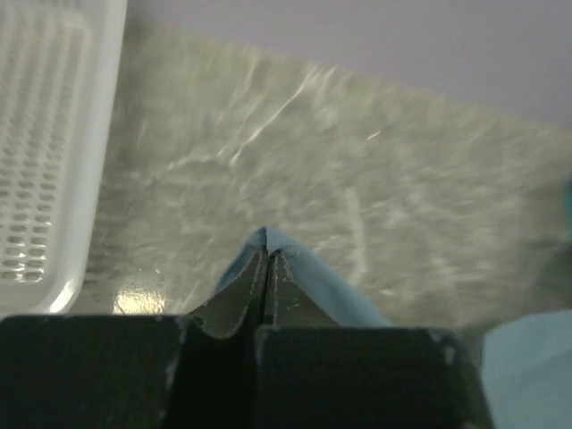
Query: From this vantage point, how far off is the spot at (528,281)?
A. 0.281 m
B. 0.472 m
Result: B
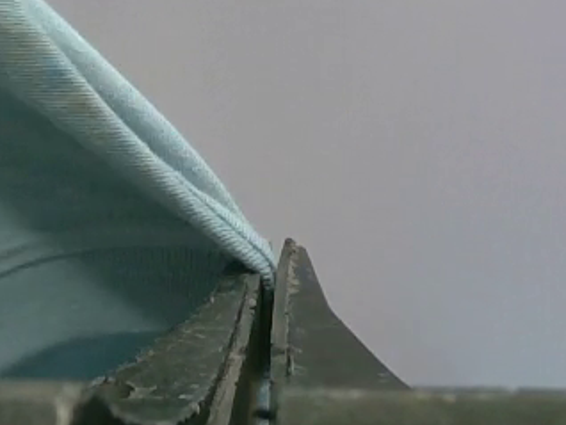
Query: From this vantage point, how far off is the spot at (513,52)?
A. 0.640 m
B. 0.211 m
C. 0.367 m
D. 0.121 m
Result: A
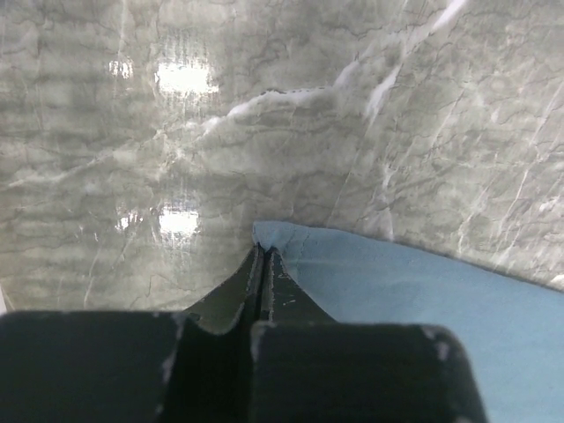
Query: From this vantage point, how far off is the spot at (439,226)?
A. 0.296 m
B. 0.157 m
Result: B
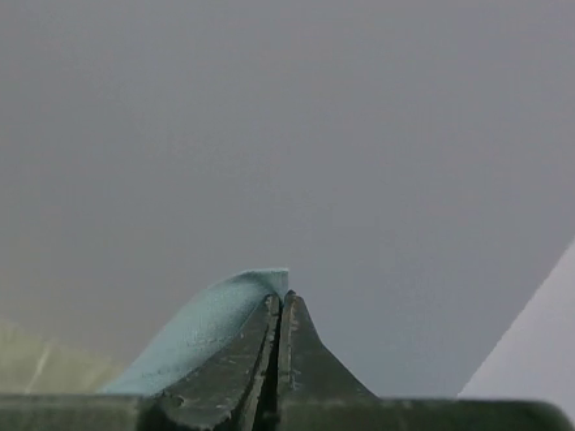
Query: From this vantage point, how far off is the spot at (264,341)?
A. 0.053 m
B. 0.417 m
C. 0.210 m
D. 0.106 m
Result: D
